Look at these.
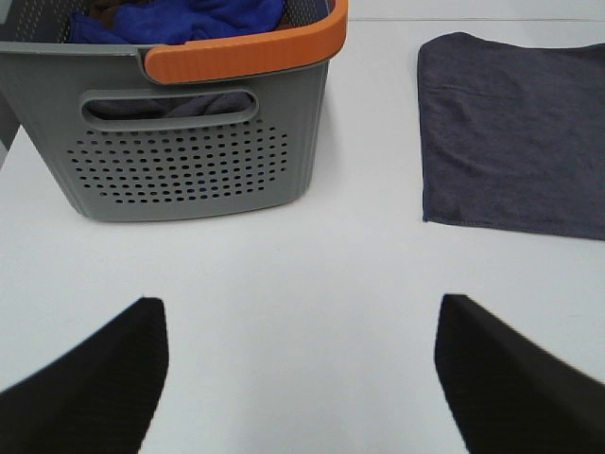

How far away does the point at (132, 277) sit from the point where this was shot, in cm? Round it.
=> about 40 centimetres
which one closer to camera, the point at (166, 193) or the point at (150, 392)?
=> the point at (150, 392)
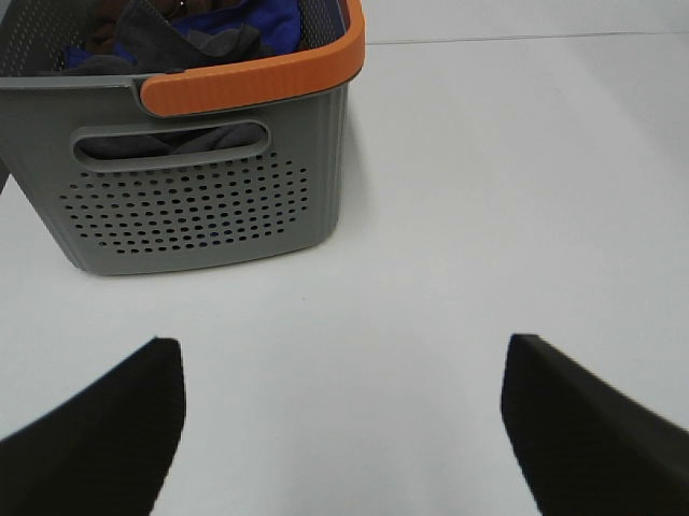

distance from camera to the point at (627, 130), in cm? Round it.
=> about 59 centimetres
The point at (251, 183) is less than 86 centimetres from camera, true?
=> yes
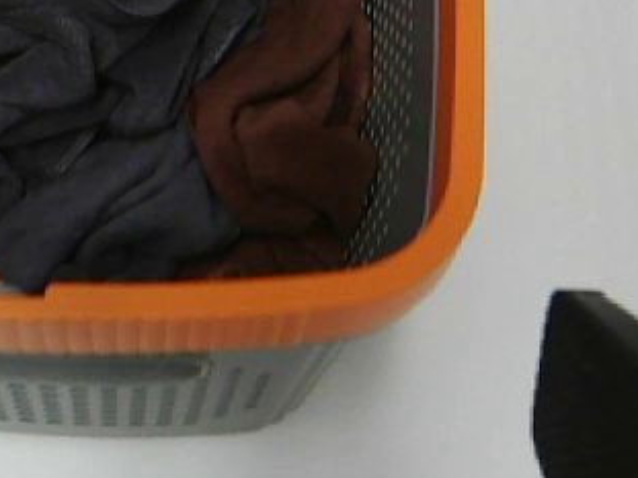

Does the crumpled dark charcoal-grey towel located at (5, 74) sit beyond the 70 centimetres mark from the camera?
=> no
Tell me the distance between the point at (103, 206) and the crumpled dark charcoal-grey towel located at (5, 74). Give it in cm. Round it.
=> about 7 centimetres
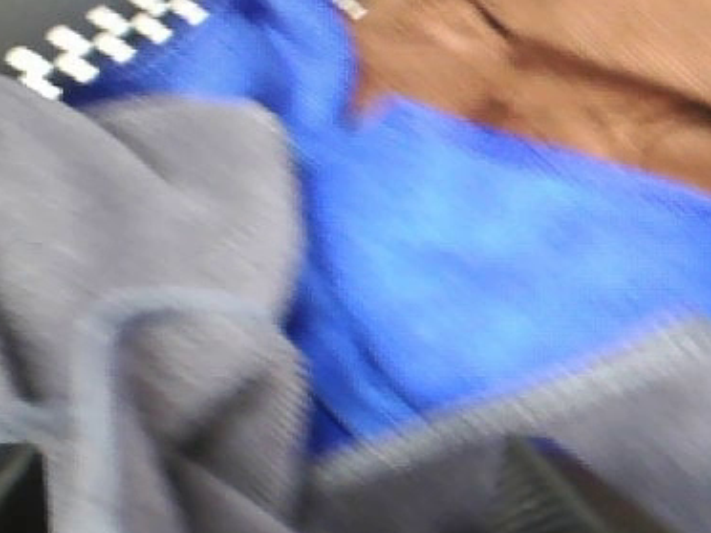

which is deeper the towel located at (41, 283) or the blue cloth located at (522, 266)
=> the blue cloth
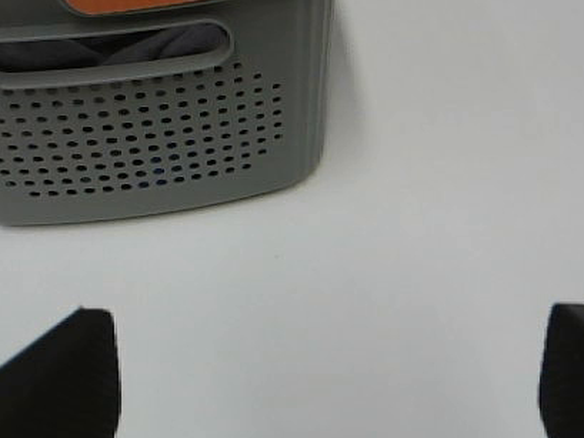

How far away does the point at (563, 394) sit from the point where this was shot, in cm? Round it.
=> about 11 centimetres
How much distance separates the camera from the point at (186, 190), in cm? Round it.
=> about 44 centimetres
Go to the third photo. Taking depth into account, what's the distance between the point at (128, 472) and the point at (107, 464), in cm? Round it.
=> about 1 centimetre
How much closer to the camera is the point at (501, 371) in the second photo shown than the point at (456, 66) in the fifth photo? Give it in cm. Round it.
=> 15 centimetres
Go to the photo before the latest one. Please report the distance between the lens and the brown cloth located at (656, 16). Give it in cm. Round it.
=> about 22 centimetres
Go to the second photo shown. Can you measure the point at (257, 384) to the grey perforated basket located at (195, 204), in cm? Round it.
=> about 14 centimetres
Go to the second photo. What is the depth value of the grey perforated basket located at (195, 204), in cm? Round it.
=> about 38 centimetres
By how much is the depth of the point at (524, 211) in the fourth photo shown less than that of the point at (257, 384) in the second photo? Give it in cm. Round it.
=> 17 centimetres
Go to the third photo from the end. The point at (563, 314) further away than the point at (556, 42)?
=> no
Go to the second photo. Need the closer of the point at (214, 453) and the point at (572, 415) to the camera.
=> the point at (572, 415)
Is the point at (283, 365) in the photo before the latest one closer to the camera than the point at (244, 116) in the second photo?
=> yes
